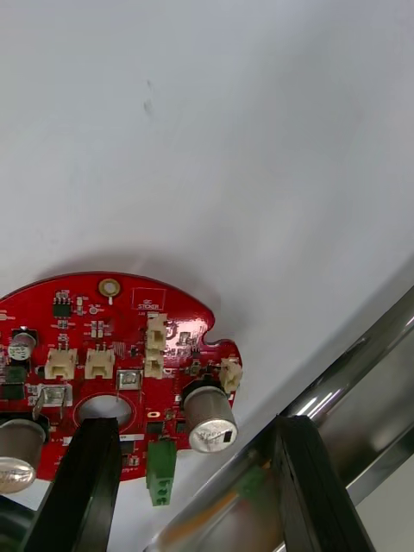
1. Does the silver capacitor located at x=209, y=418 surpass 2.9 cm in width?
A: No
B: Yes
A
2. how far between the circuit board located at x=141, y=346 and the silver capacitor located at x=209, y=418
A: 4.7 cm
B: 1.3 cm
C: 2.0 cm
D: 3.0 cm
D
